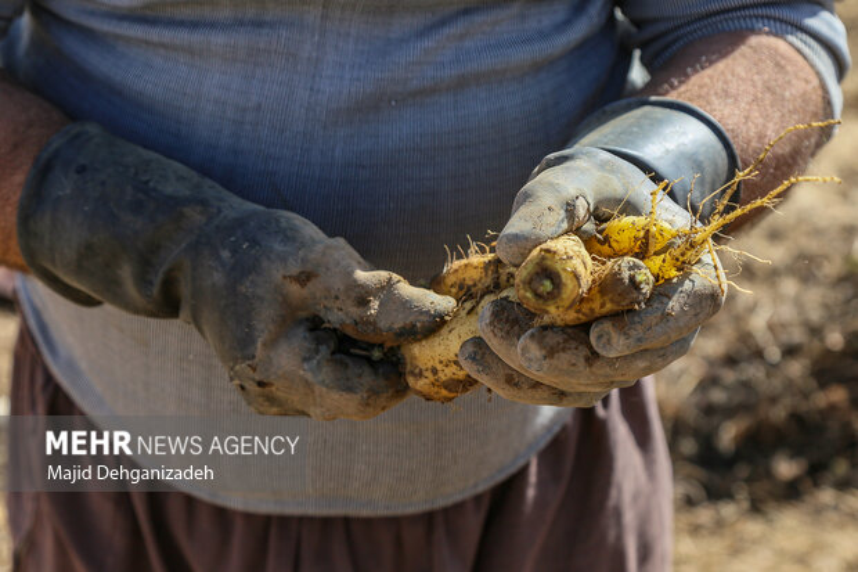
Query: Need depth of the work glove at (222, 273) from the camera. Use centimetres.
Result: I'd say 87.0 centimetres.
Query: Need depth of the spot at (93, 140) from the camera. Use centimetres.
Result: I'd say 91.9 centimetres.
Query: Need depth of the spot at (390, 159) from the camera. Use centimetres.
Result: I'd say 94.4 centimetres.
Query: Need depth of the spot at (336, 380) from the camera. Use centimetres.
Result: I'd say 86.7 centimetres.
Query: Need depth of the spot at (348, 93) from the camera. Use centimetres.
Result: I'd say 93.3 centimetres.
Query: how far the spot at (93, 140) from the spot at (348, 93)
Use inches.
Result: About 6.5 inches.
